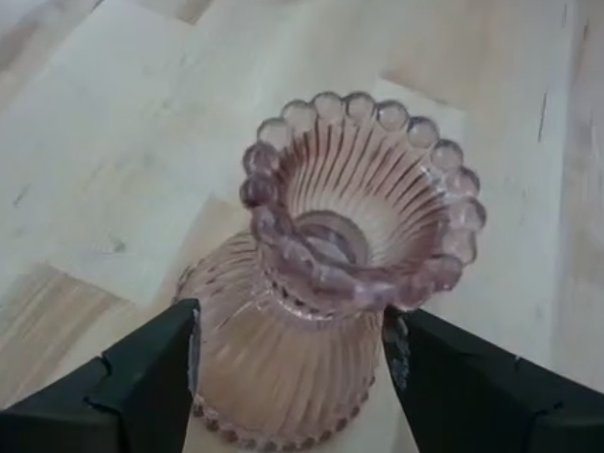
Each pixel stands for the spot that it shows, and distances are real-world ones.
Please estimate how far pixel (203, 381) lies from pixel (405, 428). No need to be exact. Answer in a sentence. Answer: The vector from pixel (203, 381) to pixel (405, 428) has a length of 69 millimeters.
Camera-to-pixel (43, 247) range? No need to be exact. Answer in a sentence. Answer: The camera sees pixel (43, 247) at a depth of 148 millimeters.
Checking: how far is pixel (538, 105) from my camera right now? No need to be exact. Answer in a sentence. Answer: Seen from the camera, pixel (538, 105) lies at a depth of 253 millimeters.
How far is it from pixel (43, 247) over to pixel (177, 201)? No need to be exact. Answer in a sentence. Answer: The distance of pixel (43, 247) from pixel (177, 201) is about 50 millimeters.
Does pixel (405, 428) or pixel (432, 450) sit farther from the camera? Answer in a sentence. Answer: In terms of distance to the camera, between pixel (405, 428) and pixel (432, 450) the larger belongs to pixel (405, 428).
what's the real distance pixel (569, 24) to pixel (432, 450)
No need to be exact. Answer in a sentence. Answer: The direct distance between pixel (569, 24) and pixel (432, 450) works out to 300 millimeters.
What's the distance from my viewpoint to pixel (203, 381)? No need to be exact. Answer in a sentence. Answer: The range from the camera to pixel (203, 381) is 140 millimeters.
